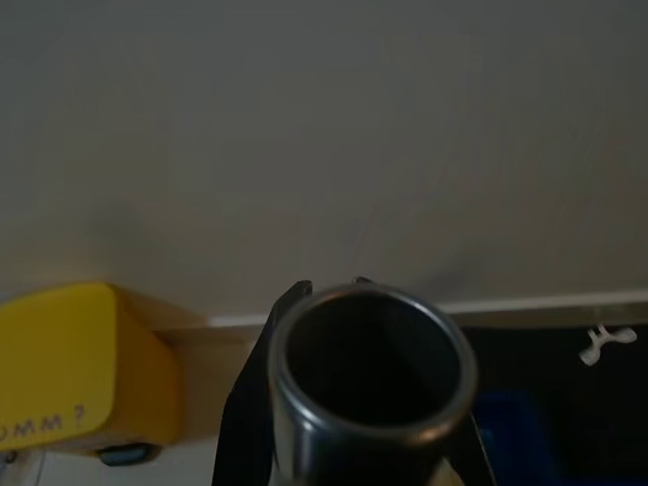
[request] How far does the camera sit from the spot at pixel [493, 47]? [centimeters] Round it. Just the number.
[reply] 37
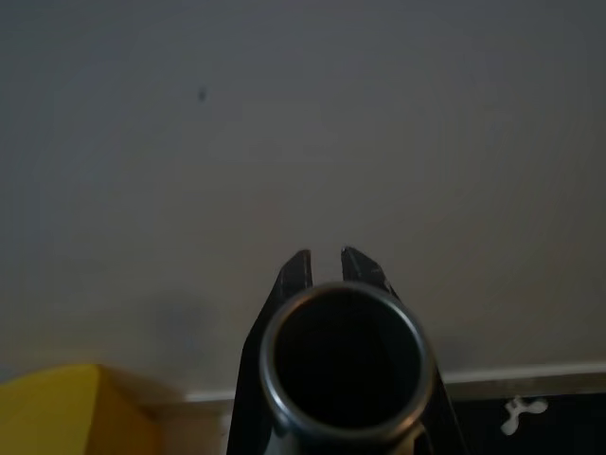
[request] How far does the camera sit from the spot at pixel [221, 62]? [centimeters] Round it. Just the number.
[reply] 30
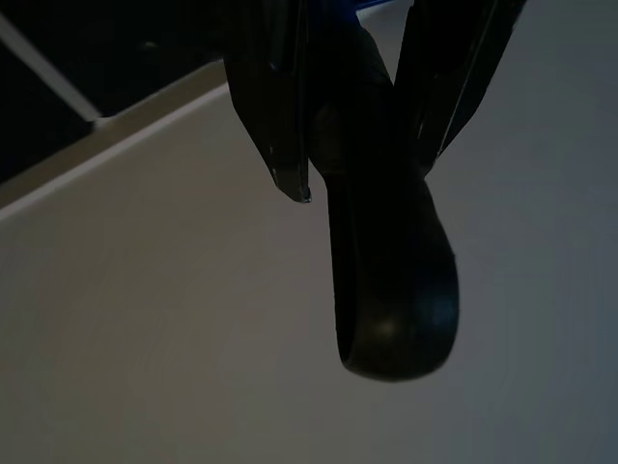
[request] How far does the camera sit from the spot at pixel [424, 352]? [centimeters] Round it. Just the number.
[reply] 6
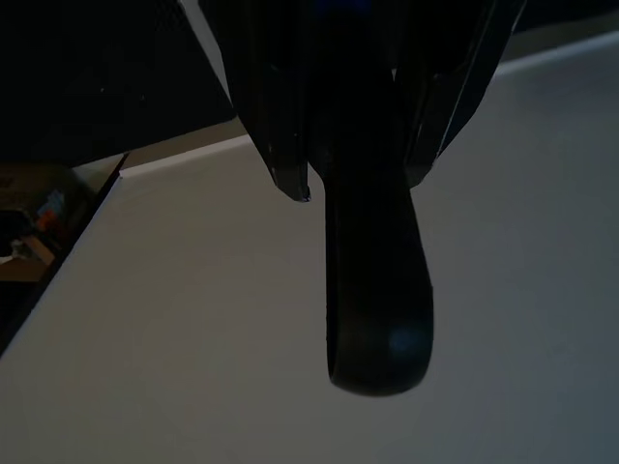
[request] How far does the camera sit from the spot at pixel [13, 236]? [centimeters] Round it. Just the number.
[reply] 85
